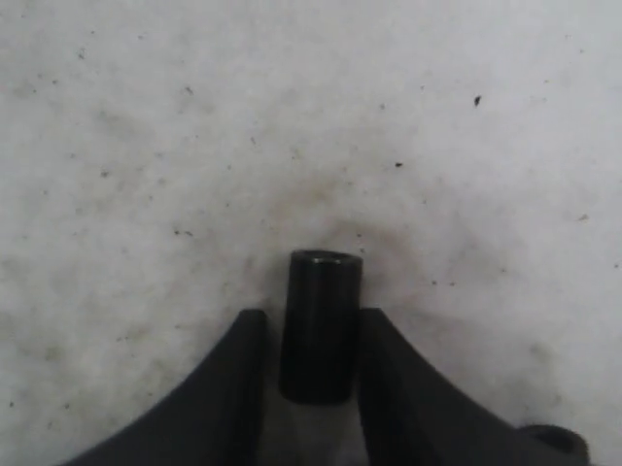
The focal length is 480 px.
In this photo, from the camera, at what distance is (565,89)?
0.399 feet

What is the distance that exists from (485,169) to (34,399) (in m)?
0.125

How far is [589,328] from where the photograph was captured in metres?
0.123

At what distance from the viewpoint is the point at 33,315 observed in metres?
0.115

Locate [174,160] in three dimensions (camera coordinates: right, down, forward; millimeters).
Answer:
(-34, -13, 116)

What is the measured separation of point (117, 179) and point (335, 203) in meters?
0.054

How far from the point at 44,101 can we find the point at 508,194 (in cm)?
11.6

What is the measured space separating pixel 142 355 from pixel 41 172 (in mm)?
51

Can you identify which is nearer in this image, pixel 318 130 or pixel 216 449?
pixel 216 449

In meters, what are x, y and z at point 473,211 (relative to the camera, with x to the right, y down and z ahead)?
(0.041, 0.000, 0.121)

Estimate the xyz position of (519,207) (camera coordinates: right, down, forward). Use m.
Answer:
(0.053, -0.001, 0.122)

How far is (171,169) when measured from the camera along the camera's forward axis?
116 mm

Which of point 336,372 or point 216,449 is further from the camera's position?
point 336,372

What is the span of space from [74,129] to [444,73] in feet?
0.301

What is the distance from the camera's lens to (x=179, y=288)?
117mm

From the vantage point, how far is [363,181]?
11.9 centimetres

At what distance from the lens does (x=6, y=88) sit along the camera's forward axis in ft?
0.374

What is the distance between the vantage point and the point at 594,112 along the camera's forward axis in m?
0.122

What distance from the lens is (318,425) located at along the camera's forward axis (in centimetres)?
12.0

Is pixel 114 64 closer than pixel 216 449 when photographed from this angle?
No

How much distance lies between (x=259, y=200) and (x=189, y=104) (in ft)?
0.095
